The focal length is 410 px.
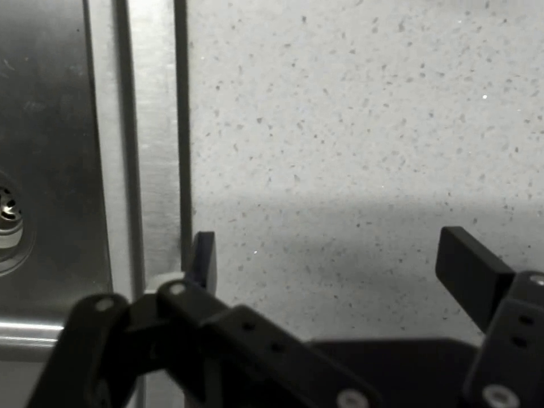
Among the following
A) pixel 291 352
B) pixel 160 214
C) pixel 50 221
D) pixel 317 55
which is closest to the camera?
pixel 291 352

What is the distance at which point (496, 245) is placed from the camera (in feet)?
0.787

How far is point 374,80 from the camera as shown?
214mm

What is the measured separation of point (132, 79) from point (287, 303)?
154 millimetres

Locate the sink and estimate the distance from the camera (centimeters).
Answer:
[158, 142], 22.0 centimeters

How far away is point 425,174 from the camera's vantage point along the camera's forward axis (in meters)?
0.228

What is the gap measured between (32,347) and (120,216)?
22.5cm

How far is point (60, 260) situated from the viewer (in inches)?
14.98

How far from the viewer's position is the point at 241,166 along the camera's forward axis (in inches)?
8.90

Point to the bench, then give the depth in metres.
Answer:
(365, 113), 0.219 metres

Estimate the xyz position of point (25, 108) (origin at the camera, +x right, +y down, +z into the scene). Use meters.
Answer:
(-0.210, -0.081, 0.341)

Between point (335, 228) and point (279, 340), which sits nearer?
point (279, 340)

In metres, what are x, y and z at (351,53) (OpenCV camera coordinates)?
(0.040, -0.076, 0.210)

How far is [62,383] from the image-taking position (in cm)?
7.8

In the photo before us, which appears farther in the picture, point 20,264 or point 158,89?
point 20,264

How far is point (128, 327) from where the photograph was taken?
0.105m

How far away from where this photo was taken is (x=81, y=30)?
0.318m

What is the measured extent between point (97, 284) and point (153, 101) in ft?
0.776

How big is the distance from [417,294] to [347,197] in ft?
0.241
